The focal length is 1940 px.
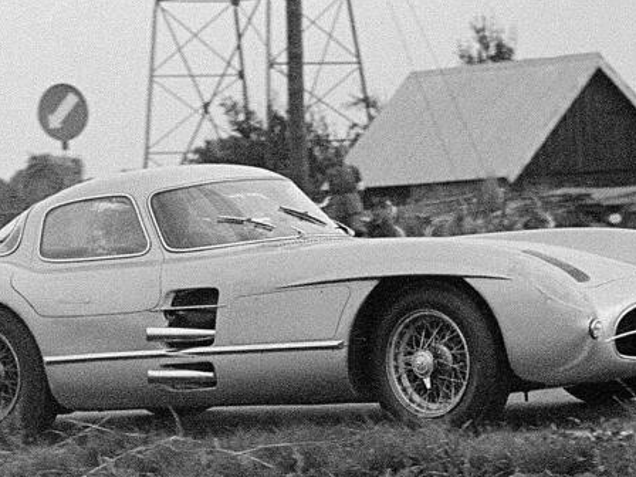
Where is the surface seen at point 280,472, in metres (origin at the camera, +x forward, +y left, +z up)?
(7.09, 0.14, -0.85)

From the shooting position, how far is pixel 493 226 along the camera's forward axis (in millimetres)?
26466

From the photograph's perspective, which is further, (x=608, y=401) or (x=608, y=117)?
(x=608, y=117)

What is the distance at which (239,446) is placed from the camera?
7.57 metres

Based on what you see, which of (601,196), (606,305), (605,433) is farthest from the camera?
(601,196)

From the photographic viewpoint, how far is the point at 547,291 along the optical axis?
8.12 m

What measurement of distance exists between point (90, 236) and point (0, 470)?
6.97ft

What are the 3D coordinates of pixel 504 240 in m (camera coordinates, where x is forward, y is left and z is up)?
(9.16, -0.88, -0.01)

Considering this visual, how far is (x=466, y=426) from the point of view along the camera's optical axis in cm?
767

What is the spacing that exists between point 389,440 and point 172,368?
1898 mm

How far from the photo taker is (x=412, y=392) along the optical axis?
833 cm

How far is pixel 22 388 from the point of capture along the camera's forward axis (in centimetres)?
926

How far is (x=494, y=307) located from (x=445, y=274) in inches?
10.2

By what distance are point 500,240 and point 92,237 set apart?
1979 mm

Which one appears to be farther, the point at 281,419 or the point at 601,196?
the point at 601,196

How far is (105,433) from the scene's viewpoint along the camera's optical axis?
829 centimetres

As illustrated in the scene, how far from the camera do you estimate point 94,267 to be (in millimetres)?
9299

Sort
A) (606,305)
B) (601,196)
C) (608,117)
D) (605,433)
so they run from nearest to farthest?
(605,433) < (606,305) < (601,196) < (608,117)

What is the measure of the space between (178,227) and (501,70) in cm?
3887

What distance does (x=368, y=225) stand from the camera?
18.9 meters

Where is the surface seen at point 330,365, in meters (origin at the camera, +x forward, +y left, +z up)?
(8.43, -0.05, -0.55)

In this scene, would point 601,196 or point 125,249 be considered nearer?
point 125,249

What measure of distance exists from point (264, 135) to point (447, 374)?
1327 inches
